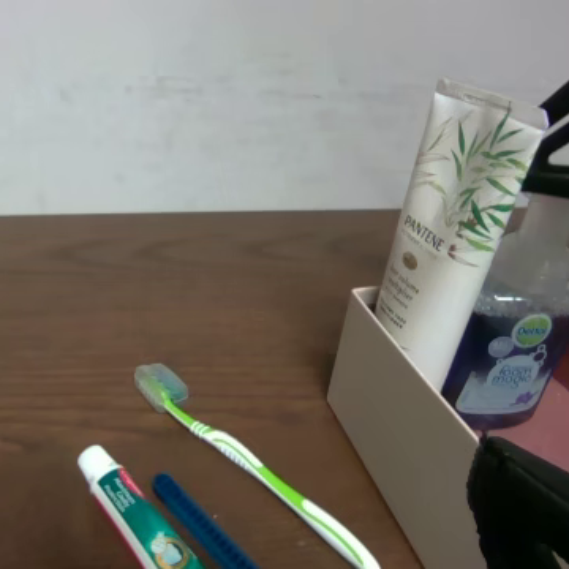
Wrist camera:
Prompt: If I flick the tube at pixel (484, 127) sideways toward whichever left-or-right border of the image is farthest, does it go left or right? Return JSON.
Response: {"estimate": "left"}

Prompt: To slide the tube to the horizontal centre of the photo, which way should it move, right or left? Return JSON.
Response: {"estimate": "left"}

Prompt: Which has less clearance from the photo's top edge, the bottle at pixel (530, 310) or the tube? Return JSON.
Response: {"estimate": "the tube"}

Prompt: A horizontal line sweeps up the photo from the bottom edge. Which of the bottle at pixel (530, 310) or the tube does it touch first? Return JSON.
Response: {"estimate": "the bottle"}

